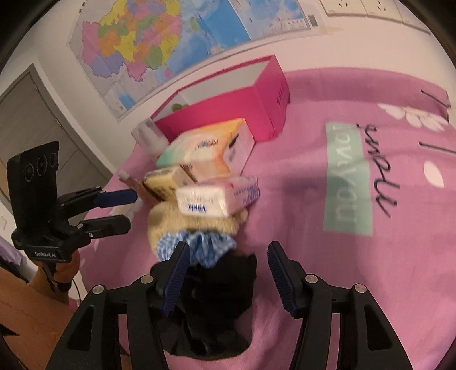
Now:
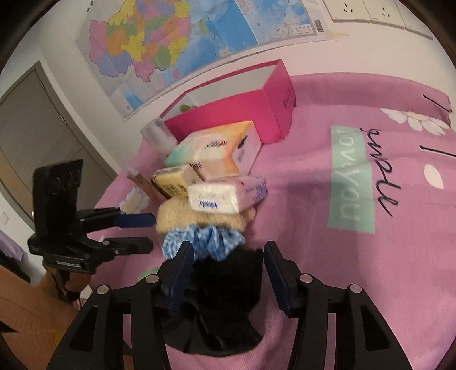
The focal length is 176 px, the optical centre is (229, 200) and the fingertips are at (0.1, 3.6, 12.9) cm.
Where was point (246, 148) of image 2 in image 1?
[237, 148]
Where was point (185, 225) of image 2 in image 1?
[176, 230]
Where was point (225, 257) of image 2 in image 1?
[214, 264]
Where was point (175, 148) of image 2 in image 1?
[166, 149]
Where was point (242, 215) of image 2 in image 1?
[234, 217]
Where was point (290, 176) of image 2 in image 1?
[284, 176]
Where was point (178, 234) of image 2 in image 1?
[170, 239]
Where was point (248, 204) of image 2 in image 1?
[238, 207]
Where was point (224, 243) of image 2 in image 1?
[214, 249]
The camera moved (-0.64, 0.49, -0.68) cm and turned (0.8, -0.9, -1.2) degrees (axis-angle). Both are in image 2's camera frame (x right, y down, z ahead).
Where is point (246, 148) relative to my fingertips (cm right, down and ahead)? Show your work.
In image 1: (237, 148)
Lens distortion: small
With the camera's turn undone = (237, 148) rotated by (-0.8, 0.9, 1.2) degrees = (241, 151)
Disparity in x = 241 - 246 = -5 px, too small to triangulate
Depth by eye ≈ 22.7 cm
Right of the camera ≈ 2.2 cm
Down from the camera ≈ -6.9 cm
Offset = (right, down, depth) - fingertips = (2.2, -6.9, 22.7) - (0.1, 3.6, 12.9) = (2.1, -10.5, 9.8) cm
Between the fingers? no
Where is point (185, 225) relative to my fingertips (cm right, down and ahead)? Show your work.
In image 1: (176, 230)
Lens distortion: small
With the camera's turn undone = (176, 230) rotated by (-0.8, 0.9, 1.2) degrees = (178, 231)
Disparity in x = 178 - 185 = -7 px, too small to triangulate
Depth by eye ≈ 17.5 cm
Right of the camera ≈ -4.5 cm
Down from the camera ≈ 2.6 cm
Offset = (right, down, depth) - fingertips = (-4.5, 2.6, 17.5) - (0.1, 3.6, 12.9) = (-4.6, -1.0, 4.6) cm
Between the fingers? no
